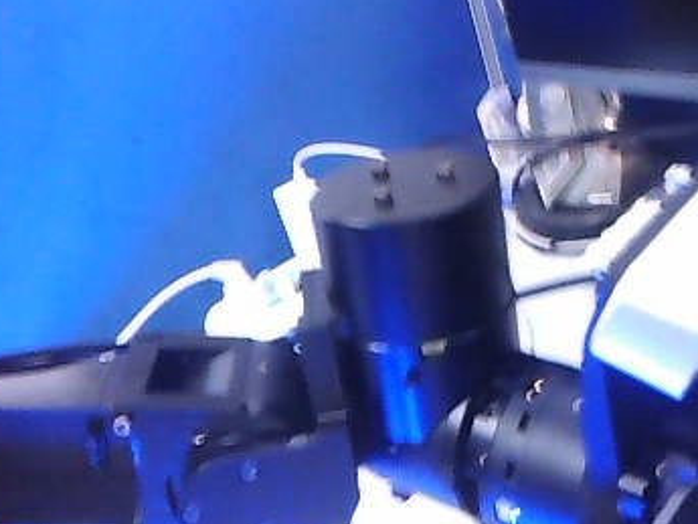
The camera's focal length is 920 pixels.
Prompt: Where along the depth axis is the point at (x=551, y=45), counting from the camera?
Response: The image puts the point at (x=551, y=45) at a depth of 26 inches.

Prompt: How far does the camera sit from the point at (x=593, y=375)?
Response: The point at (x=593, y=375) is at a depth of 9 inches.

Prompt: Find the distance between the point at (x=253, y=47) and the camera.
Response: Seen from the camera, the point at (x=253, y=47) lies at a depth of 33 inches.

Prompt: How far back from the lens is the point at (x=324, y=100)?
Response: From the lens, the point at (x=324, y=100) is about 35 inches away.

Prompt: how far away is the point at (x=142, y=110) from the camera in this shot
Response: Measured from the camera, the point at (x=142, y=110) is 31 inches away.

Prompt: Kindly provide the distance between the point at (x=253, y=47) and the point at (x=142, y=110).
Response: The straight-line distance between the point at (x=253, y=47) and the point at (x=142, y=110) is 5 inches.

Prompt: I'd like to know the distance between the point at (x=593, y=375) and the point at (x=120, y=433).
Response: The vector from the point at (x=593, y=375) to the point at (x=120, y=433) has a length of 6 inches.

